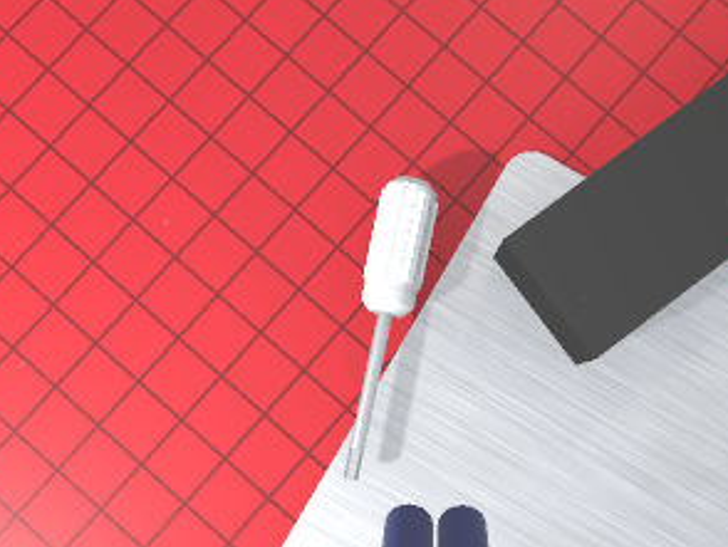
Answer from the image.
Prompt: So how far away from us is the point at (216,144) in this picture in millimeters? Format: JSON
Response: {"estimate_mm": 263}

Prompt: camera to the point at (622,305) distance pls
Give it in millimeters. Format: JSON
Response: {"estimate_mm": 218}

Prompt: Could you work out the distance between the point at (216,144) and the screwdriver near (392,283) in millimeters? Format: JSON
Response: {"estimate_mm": 82}

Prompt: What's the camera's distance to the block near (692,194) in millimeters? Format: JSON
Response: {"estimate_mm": 224}

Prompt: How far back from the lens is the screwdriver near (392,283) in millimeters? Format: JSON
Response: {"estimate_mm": 231}

